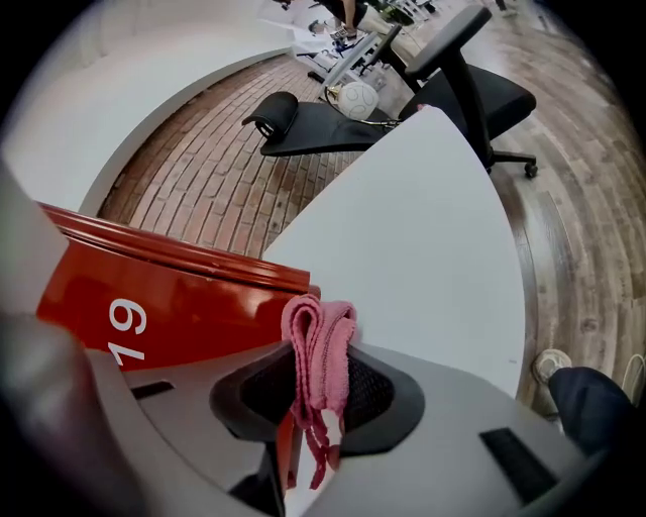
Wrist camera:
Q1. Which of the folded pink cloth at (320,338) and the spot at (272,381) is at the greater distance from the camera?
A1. The folded pink cloth at (320,338).

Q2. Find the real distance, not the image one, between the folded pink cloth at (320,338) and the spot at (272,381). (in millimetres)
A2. Approx. 37 millimetres.

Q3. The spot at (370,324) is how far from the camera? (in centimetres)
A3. Approx. 10.5 centimetres.

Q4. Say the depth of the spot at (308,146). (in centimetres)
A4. Approx. 40.8 centimetres.

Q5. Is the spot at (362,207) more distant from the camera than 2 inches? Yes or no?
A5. Yes.

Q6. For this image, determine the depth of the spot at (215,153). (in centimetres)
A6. Approx. 51.6 centimetres.

